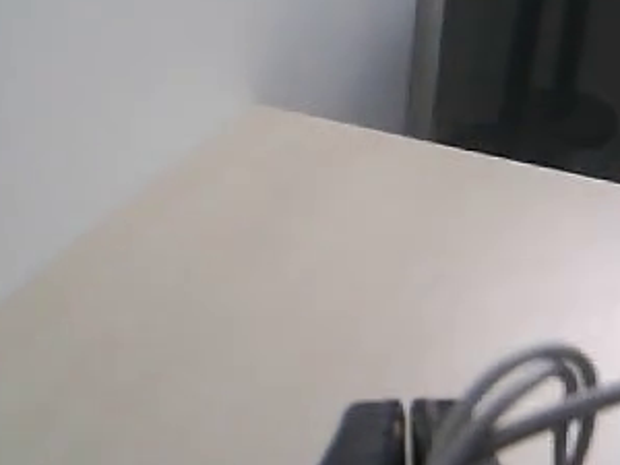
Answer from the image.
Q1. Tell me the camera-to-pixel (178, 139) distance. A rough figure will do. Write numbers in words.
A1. ninety-three centimetres

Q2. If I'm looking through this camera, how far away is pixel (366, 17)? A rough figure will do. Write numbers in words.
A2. one hundred twenty-eight centimetres

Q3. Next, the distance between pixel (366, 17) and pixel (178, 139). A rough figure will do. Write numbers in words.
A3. forty-five centimetres

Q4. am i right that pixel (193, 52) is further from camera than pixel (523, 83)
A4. no

